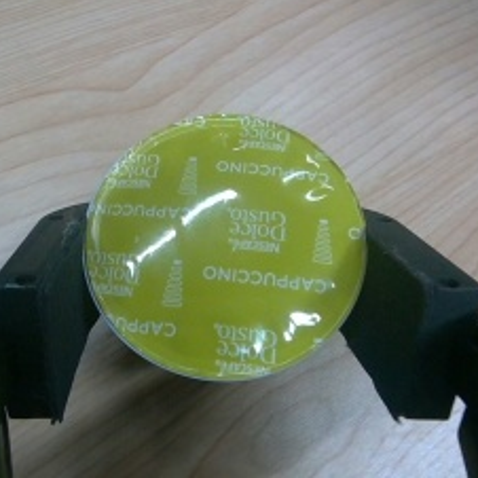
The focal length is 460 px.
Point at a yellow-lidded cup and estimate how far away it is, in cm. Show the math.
Location: (225, 242)
Edge pixels: (85, 247), (364, 247)
Apparent size = 364 - 85 = 279 px
Real size ≈ 5.1 cm
Distance from the camera = focal length × real size / apparent size = 460 × 5.1 / 279 = 8.4 cm
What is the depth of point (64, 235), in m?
0.084
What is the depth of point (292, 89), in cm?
16.5
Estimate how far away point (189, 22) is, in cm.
17.7
